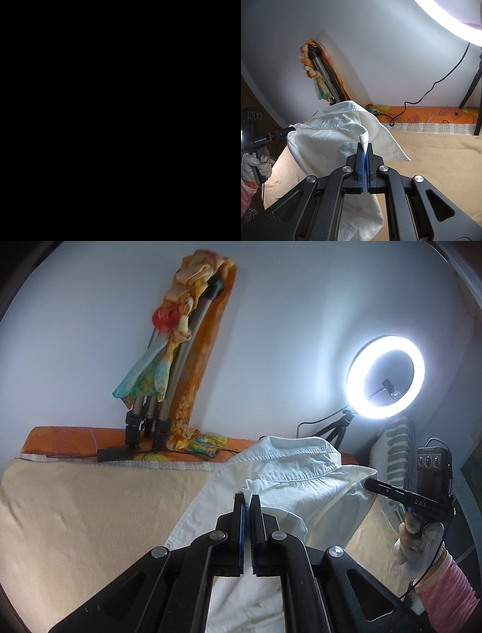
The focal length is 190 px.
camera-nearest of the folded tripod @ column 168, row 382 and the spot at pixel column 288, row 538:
The spot at pixel column 288, row 538
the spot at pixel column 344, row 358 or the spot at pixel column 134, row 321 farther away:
The spot at pixel column 344, row 358
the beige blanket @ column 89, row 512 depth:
176 mm
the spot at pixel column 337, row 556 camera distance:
57 mm
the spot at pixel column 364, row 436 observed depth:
754 mm
